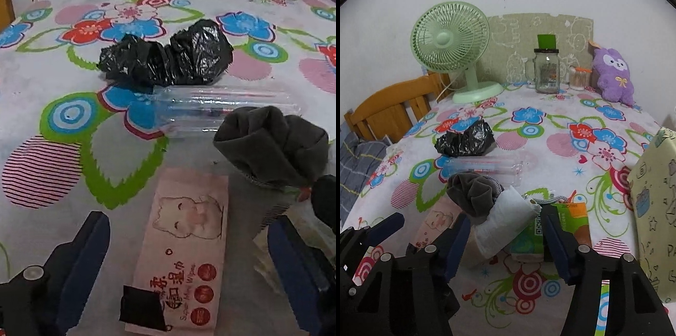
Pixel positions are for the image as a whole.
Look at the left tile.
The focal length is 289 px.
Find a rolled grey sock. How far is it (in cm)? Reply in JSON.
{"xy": [272, 147], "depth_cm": 12.9}
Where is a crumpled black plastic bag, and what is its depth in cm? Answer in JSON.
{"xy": [169, 58], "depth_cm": 21.7}
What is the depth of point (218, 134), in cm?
14.5
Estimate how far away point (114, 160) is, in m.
0.177
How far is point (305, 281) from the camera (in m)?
0.070
